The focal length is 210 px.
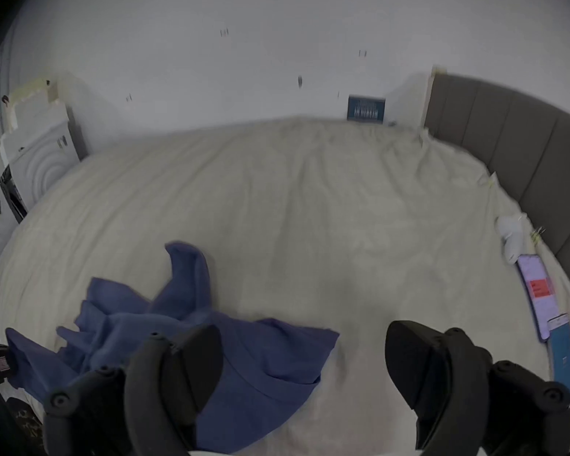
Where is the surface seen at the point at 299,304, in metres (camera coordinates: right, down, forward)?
(0.014, 0.082, 0.211)

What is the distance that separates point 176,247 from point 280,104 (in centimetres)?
84.4

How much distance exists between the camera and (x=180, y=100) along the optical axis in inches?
33.17

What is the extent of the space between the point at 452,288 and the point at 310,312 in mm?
180

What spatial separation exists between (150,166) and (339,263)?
0.581 m

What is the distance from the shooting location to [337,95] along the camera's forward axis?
0.794 metres

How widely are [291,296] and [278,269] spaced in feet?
0.128

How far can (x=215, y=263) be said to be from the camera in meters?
0.258

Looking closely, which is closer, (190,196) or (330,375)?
(330,375)

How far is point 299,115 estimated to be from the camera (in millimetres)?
862

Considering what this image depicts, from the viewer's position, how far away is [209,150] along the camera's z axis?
537mm

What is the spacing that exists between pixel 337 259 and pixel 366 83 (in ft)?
2.916

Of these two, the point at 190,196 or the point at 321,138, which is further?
the point at 321,138

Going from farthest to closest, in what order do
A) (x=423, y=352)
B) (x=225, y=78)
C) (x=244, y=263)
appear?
(x=225, y=78) → (x=244, y=263) → (x=423, y=352)

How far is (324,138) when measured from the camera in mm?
543

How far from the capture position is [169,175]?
45.0 centimetres

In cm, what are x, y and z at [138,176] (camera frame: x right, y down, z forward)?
(-40.7, -13.9, 47.3)

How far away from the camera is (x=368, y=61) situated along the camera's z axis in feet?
2.163

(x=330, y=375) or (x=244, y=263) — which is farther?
(x=244, y=263)

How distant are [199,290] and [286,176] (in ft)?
0.867

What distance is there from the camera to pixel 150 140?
0.756m

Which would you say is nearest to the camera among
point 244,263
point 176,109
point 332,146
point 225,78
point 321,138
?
point 244,263

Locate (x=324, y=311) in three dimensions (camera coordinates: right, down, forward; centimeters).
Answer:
(3.9, 8.8, 20.2)
